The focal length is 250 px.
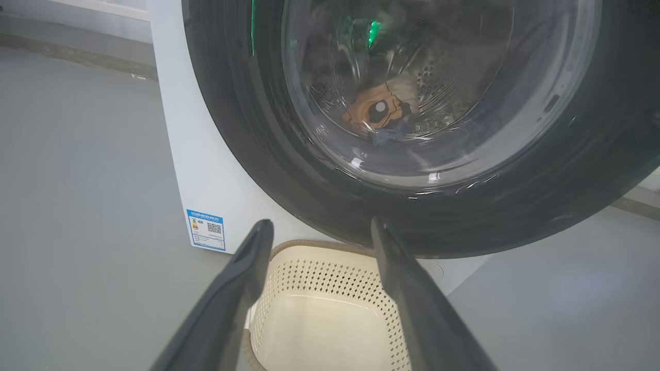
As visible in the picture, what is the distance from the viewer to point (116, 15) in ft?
2.718

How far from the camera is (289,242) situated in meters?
0.421

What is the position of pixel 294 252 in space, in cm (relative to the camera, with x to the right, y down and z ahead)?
(-6.3, 12.6, 43.2)

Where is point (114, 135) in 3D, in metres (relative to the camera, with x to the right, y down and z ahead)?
(-0.611, -0.129, 0.676)

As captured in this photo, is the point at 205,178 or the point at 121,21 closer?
the point at 205,178

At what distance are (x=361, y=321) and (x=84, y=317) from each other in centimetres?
46.9

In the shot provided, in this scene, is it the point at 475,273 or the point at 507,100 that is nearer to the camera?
the point at 507,100

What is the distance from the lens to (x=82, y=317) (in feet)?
1.200

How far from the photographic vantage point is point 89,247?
0.452 metres

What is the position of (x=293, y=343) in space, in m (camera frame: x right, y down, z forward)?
(-0.065, 0.284, 0.427)

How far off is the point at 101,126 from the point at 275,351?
77.0cm

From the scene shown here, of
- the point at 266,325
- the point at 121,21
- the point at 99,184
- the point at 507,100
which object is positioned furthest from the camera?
the point at 121,21

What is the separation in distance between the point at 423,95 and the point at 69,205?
0.730 m

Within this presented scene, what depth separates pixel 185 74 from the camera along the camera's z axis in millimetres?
285

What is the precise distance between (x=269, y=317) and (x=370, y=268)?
20.1 cm

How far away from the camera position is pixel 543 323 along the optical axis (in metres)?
0.547

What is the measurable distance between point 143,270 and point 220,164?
11.02 inches

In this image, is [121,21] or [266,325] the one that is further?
[121,21]

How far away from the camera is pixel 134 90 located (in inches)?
32.79

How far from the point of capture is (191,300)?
0.427 m

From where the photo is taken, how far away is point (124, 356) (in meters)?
0.344

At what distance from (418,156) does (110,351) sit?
0.537 metres

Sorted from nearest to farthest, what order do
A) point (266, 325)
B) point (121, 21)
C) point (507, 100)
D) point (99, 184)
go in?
point (507, 100) → point (266, 325) → point (99, 184) → point (121, 21)
